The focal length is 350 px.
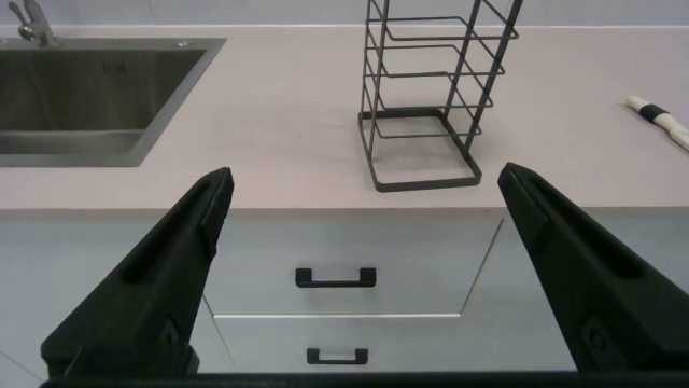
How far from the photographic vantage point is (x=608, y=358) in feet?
0.248

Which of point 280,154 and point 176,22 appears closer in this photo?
point 280,154

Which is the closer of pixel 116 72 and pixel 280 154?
pixel 280 154

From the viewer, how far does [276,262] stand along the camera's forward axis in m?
0.424

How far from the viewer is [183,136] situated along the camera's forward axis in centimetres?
44.5

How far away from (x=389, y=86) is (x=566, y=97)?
276 millimetres

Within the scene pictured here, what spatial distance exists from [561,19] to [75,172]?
3.267 feet

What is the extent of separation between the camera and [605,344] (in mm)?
76

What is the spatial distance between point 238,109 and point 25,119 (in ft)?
1.835

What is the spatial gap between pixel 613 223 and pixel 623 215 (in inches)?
1.20

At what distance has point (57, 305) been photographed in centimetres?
48.6

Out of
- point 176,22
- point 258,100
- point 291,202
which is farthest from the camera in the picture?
point 176,22

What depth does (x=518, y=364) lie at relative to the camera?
66.2 centimetres

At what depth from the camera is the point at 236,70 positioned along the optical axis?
60.1 cm

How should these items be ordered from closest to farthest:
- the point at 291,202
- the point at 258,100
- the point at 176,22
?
the point at 291,202 < the point at 258,100 < the point at 176,22

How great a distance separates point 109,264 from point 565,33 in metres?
0.980

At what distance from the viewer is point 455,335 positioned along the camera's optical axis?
57.3 centimetres

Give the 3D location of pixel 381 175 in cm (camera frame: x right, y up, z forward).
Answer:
(4.2, 2.8, 39.1)

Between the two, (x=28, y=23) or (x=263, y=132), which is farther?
(x=28, y=23)

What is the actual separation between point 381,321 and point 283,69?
1.461 ft

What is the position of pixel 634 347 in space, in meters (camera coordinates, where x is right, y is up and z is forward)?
(0.056, -0.028, 0.068)

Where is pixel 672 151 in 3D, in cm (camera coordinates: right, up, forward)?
(40.9, 6.1, 43.7)

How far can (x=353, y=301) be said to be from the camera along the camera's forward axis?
0.491 m
